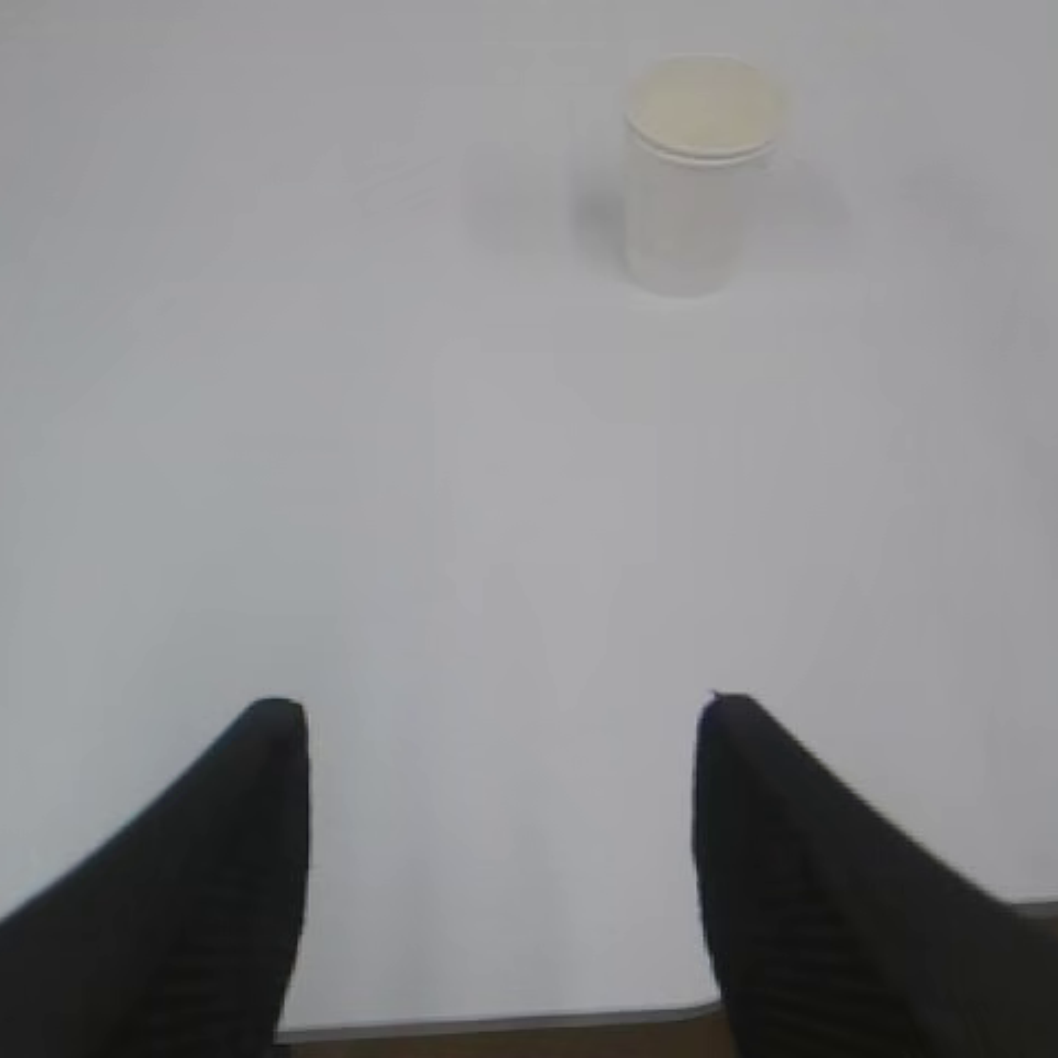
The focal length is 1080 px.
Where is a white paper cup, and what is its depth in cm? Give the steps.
Location: (706, 115)
Edges: (705, 56), (705, 292)
Apparent span = 292 - 56 = 236 px
Physical span: about 10.3 cm
Depth = focal length * physical span / apparent span = 1080 * 10.3 / 236 = 47.1 cm
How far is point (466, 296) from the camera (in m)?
0.495
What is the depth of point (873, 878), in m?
0.082
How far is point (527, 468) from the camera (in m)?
0.428
